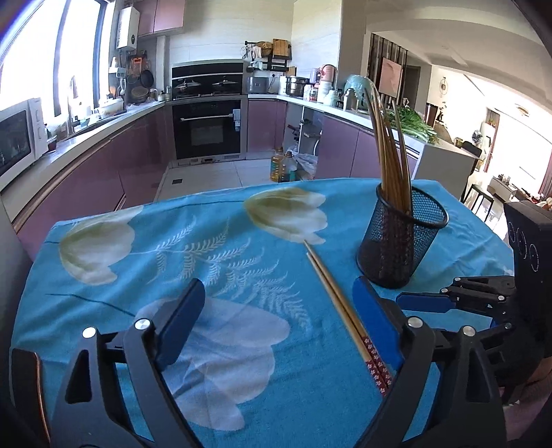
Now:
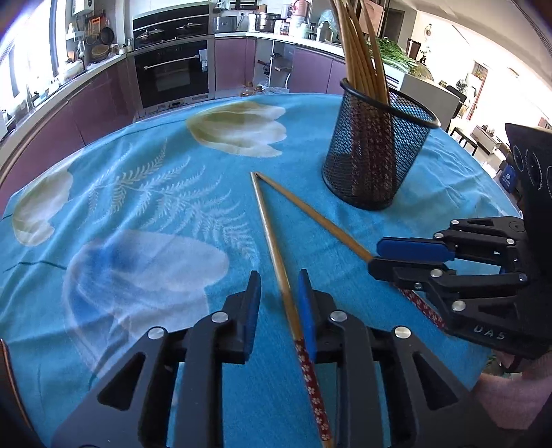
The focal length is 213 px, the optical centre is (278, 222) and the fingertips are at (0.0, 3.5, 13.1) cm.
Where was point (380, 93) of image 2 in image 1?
[405, 200]
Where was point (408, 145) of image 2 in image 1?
[421, 242]
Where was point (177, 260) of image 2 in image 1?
[248, 324]
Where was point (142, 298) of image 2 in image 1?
[218, 350]
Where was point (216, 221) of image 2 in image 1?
[278, 296]
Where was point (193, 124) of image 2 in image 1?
[250, 207]
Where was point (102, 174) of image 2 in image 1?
[168, 238]
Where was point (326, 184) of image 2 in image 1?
[359, 269]
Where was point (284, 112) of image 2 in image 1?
[325, 200]
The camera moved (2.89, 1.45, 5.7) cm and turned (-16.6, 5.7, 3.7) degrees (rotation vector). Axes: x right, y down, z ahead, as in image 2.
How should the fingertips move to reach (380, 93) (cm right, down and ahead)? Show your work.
In image 1: (405, 200)
Lens distortion: too large to triangulate
Depth by eye ~ 14.6 cm
Right of the camera ~ 9.0 cm
Down from the camera ~ -11.4 cm
Offset = (right, down, depth) - fingertips = (9.0, -11.4, 14.6) - (0.0, 3.5, 13.1) = (9.0, -14.9, 1.5) cm
Between the fingers? no
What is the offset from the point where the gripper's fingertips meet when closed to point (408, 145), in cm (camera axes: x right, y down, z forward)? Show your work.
In image 1: (421, 242)
Lens distortion: too large to triangulate
Depth by eye ~ 12.7 cm
Right of the camera ~ 9.6 cm
Down from the camera ~ -5.7 cm
Offset = (right, down, depth) - fingertips = (9.6, -5.7, 12.7) - (0.0, 3.5, 13.1) = (9.6, -9.2, -0.4) cm
Between the fingers? no
